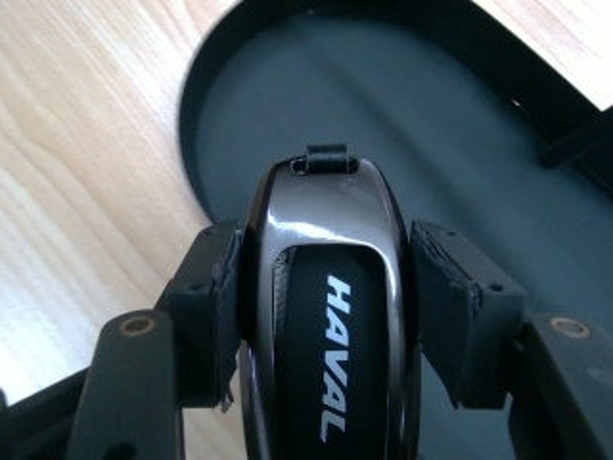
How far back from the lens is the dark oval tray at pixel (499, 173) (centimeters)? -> 20.4
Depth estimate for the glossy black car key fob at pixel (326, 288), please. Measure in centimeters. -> 8.2
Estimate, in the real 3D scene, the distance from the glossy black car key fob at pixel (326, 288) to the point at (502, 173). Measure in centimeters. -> 15.6
